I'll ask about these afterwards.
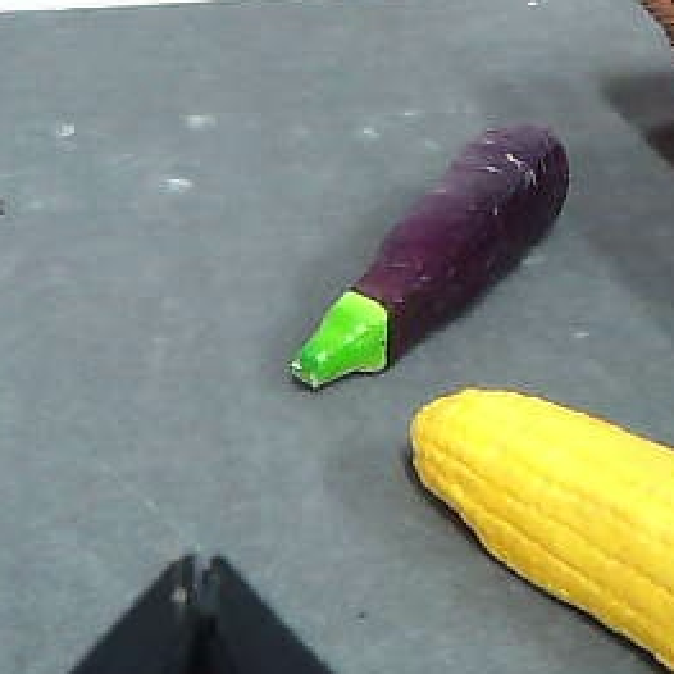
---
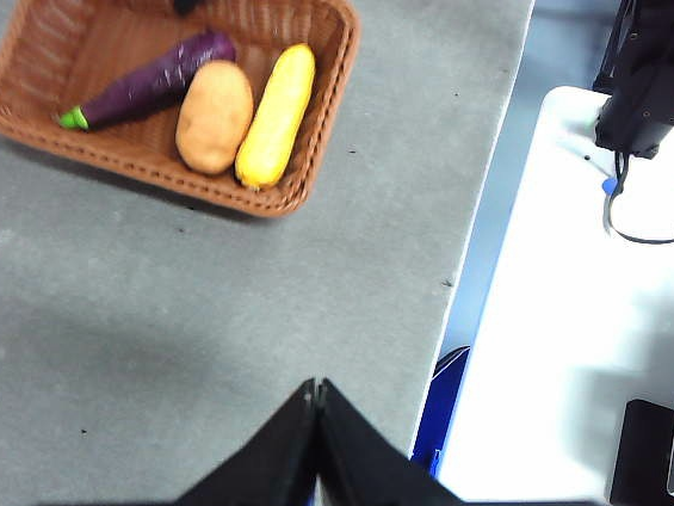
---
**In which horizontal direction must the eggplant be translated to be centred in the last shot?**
right

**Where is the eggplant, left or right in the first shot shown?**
right

